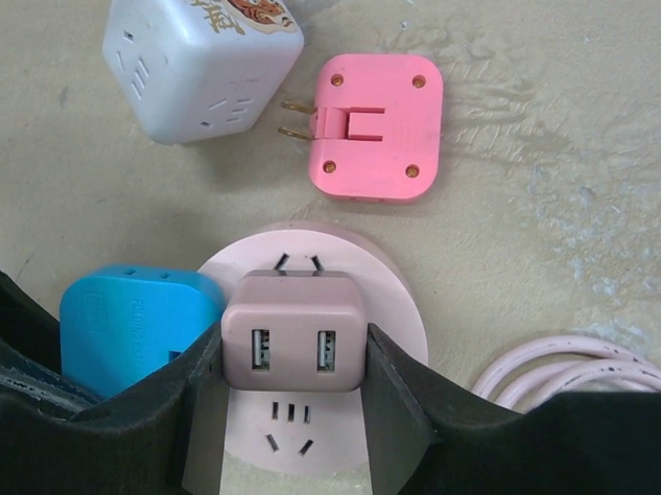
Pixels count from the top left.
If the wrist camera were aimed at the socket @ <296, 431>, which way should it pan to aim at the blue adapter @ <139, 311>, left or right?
left
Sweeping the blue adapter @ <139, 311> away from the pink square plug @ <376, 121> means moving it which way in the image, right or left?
left
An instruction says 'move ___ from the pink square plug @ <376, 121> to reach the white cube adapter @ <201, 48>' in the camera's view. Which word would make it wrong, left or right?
right
